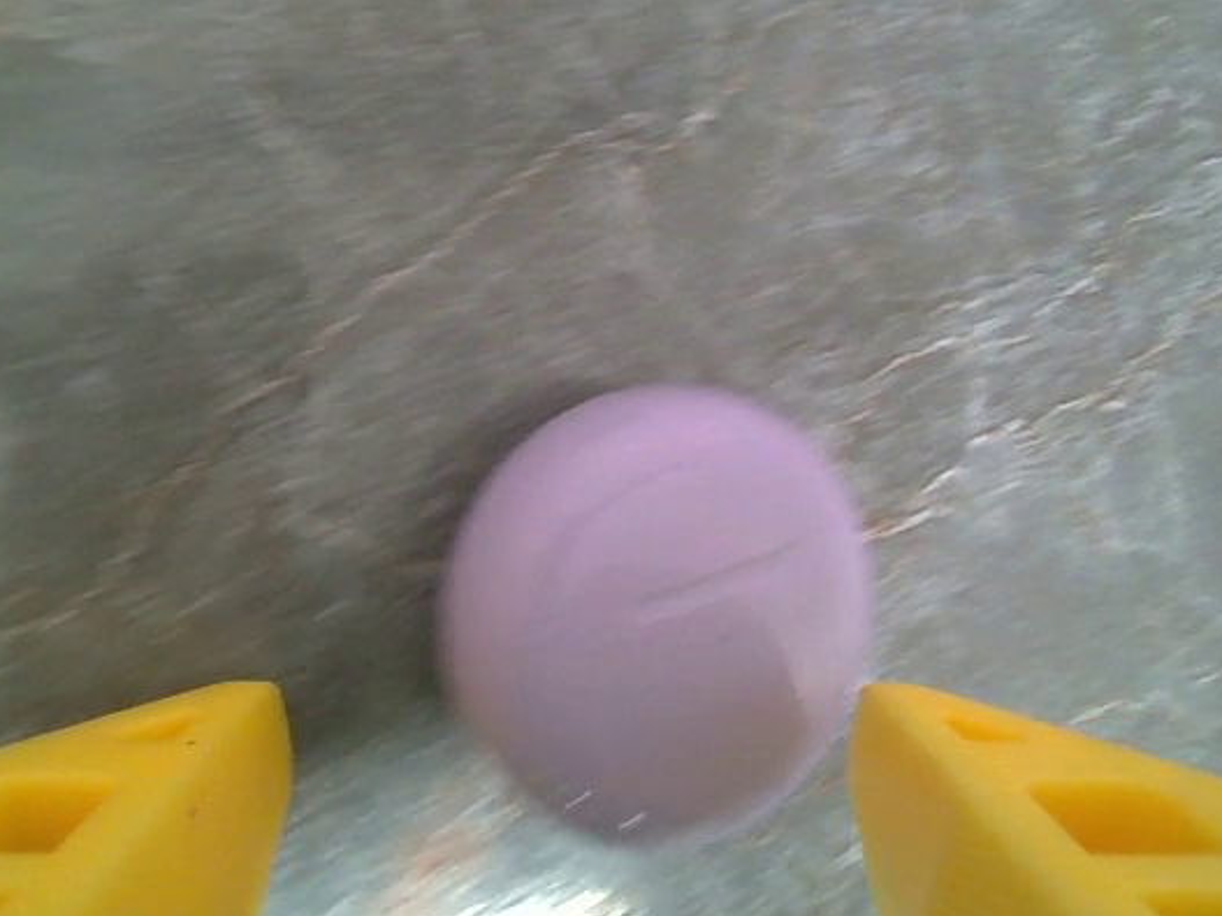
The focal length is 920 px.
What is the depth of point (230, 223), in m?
0.092
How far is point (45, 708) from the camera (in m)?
0.087
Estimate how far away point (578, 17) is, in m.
0.106
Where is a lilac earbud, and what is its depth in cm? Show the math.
Pixel: (662, 597)
Opposite edges: (656, 388), (656, 840)
Size in pixels = 840 - 388 = 452 px
True size ≈ 4.7 cm
Distance = focal length × true size / size in pixels = 920 × 4.7 / 452 = 9.6 cm
